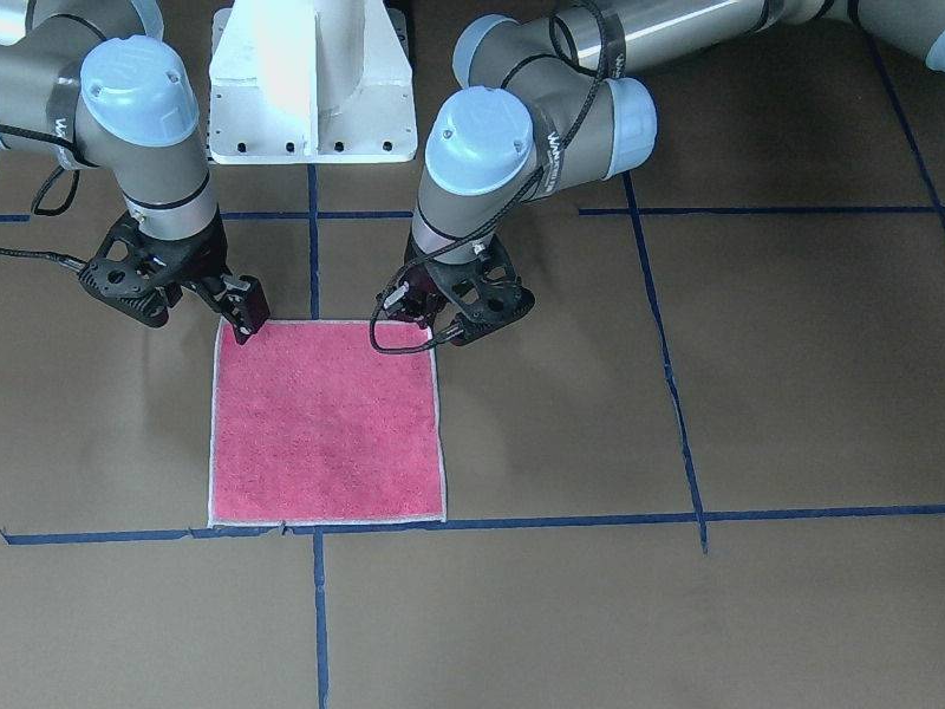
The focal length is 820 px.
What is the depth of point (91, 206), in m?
0.981
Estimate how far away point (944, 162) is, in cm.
107.2
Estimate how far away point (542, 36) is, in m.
0.731
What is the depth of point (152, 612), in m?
0.789
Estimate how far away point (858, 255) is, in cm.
101.2
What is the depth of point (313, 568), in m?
0.816
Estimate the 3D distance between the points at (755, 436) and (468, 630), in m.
0.388
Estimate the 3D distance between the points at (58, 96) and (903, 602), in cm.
90.4
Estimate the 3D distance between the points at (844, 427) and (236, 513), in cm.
67.4
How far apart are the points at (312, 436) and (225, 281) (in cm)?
19.1
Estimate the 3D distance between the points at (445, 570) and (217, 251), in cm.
37.8
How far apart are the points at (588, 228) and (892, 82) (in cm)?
52.2
